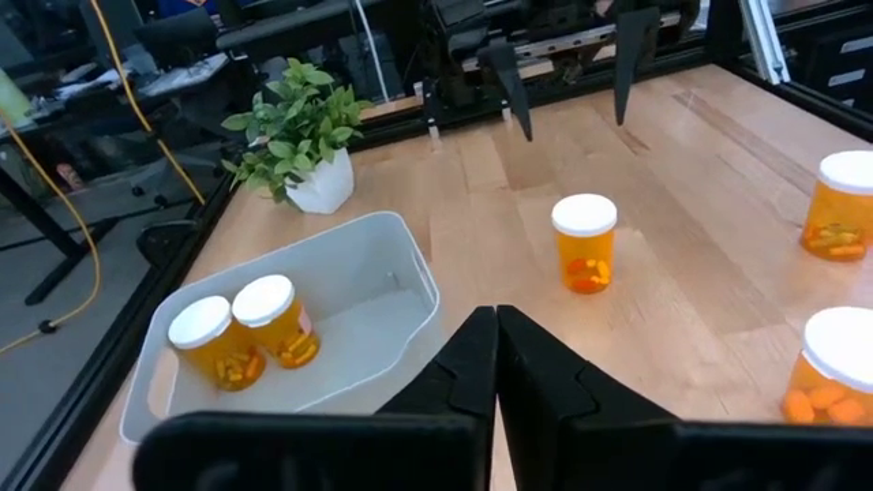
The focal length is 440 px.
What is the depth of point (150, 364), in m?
0.30
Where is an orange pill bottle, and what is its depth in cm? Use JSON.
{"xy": [583, 212], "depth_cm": 32.2}
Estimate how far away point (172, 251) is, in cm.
51.3
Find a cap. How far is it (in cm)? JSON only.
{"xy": [265, 299], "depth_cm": 32.9}
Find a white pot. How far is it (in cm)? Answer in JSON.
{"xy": [319, 195], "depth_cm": 49.6}
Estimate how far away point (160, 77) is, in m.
1.81
